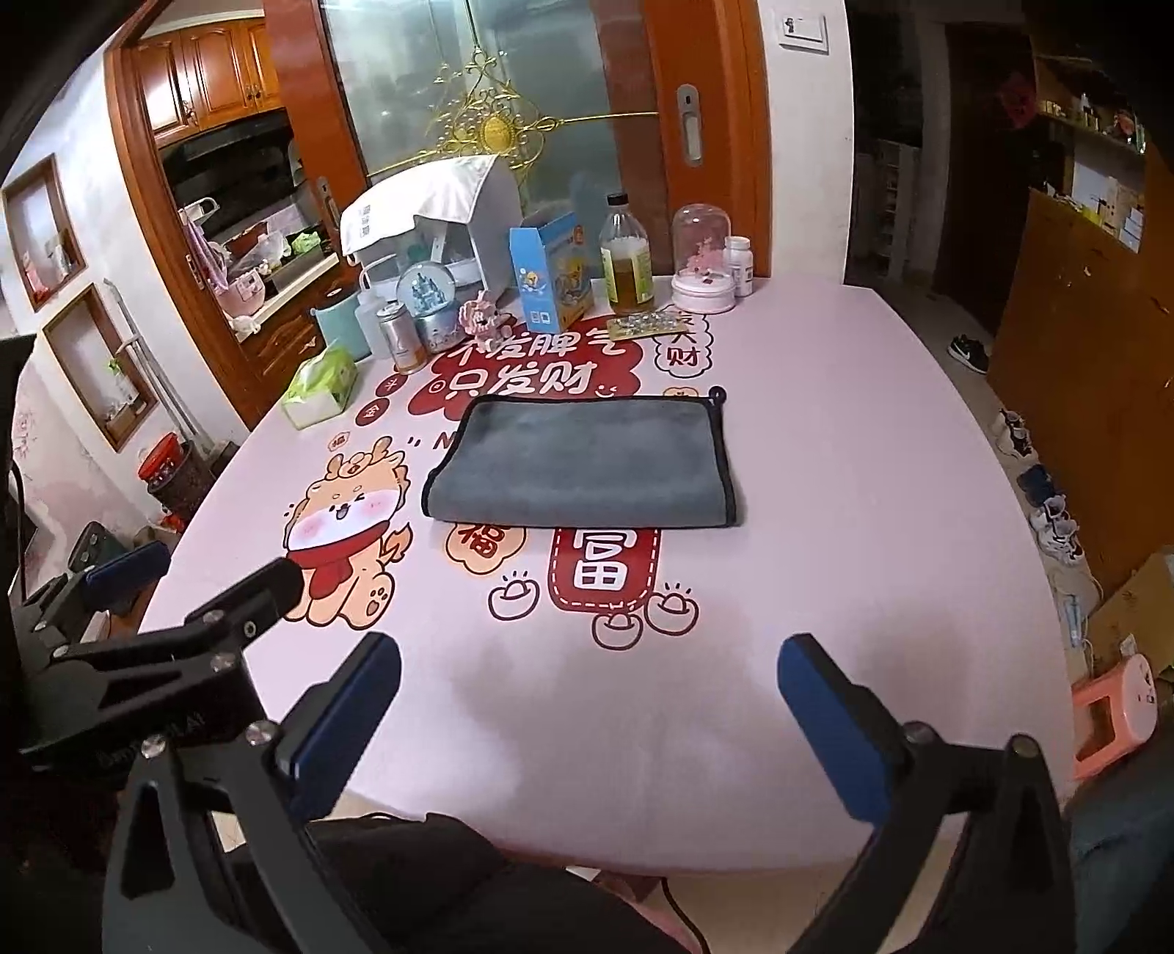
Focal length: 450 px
1. Taking the camera as the origin, where is the bottle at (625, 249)? Express it as x, y, z in centimetres along x right, y down, z forward.
5.4, -37.6, 58.5
2. Give the 3D coordinates of the grey underside relative to the camera origin, in centimetres, with the axis convention x right, y down, z forward.
2.9, -4.3, 44.7
